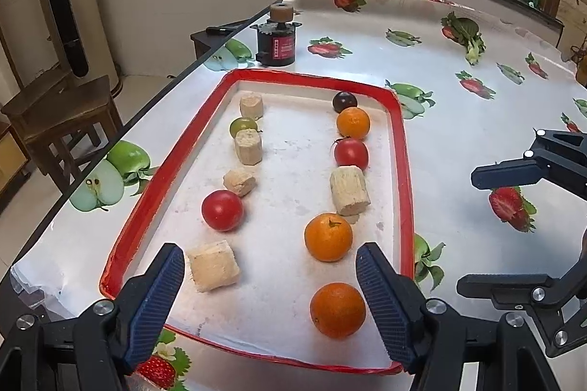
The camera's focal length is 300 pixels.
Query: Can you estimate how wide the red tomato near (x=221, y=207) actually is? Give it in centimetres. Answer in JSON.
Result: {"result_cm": 3.2}
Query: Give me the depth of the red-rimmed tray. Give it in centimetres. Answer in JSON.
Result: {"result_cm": 18.4}
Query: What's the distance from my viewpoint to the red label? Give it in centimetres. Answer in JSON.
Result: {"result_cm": 40.6}
